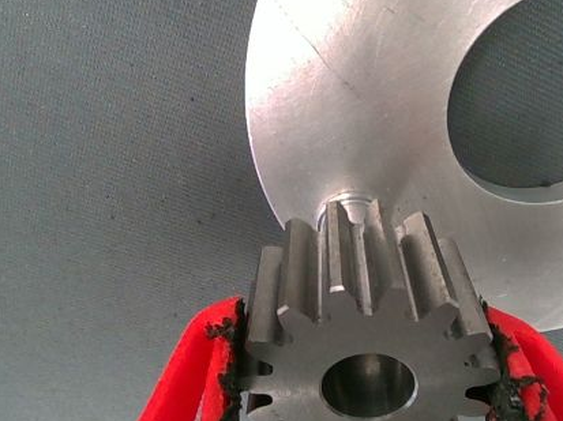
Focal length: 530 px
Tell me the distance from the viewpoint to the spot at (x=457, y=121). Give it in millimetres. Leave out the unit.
121
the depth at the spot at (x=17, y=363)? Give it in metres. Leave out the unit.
0.164
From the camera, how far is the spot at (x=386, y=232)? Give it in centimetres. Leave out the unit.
8.8
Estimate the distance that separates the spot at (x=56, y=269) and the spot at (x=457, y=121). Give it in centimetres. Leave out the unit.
11.0
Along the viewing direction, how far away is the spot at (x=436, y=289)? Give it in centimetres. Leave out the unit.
7.8
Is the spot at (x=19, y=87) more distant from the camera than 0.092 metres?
yes
